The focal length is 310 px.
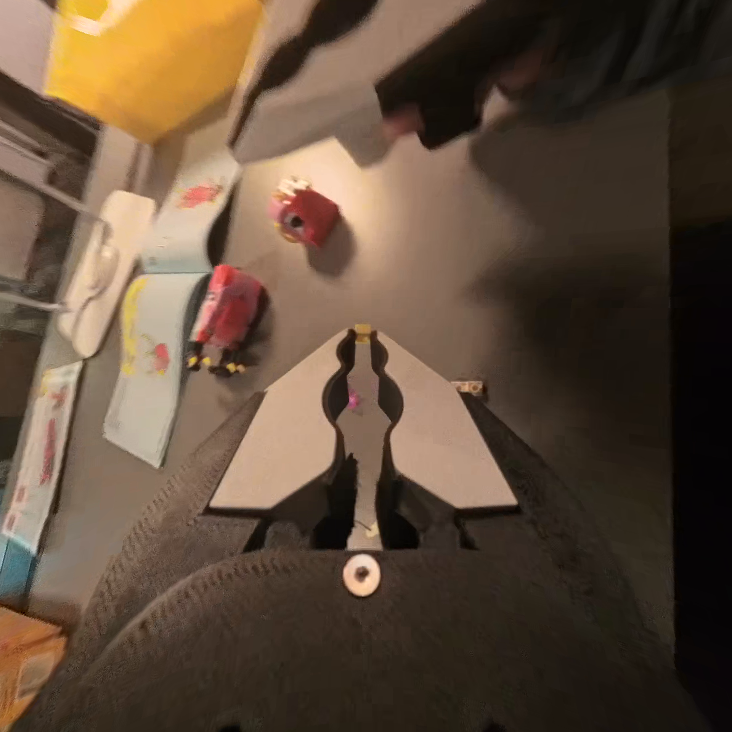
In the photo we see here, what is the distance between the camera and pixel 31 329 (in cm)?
260.8

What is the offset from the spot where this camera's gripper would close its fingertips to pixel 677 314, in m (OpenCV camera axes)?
(0.140, -0.008, -0.014)

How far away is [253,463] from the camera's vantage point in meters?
0.07

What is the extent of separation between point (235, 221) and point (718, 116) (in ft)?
1.12

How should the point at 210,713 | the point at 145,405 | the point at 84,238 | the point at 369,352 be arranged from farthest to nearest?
the point at 84,238, the point at 145,405, the point at 369,352, the point at 210,713

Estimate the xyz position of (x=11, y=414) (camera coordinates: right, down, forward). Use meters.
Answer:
(-2.328, 0.322, 2.016)

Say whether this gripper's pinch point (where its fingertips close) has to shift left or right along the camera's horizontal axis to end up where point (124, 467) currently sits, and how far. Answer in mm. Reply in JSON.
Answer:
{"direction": "left", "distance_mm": 256}

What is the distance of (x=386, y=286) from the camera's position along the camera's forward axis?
0.21m

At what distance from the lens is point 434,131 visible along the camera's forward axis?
13.0 cm

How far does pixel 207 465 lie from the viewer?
72 millimetres

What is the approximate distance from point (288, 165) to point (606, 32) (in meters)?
0.24

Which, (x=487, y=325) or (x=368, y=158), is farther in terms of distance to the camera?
(x=487, y=325)

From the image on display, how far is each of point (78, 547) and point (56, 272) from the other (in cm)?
325.5

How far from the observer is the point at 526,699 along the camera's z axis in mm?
39

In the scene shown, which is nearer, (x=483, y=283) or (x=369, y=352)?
(x=483, y=283)

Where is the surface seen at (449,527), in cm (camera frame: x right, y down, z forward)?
(1.6, 3.2, 6.0)

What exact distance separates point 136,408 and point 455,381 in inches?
13.31

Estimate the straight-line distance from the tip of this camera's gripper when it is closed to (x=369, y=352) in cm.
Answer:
5.8

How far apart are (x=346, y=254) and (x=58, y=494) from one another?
1.547 feet

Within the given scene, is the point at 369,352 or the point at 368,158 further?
the point at 369,352

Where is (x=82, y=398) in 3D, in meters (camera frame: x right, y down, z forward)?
(-0.371, 0.043, 0.402)

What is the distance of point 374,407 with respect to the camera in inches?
7.89

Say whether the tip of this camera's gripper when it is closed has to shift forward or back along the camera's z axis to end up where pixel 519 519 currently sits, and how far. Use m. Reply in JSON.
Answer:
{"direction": "back", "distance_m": 0.090}

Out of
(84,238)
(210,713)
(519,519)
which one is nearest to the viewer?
(210,713)

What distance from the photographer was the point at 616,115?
0.536ft

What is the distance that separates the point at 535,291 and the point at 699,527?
0.399 feet

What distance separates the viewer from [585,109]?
6.72 inches
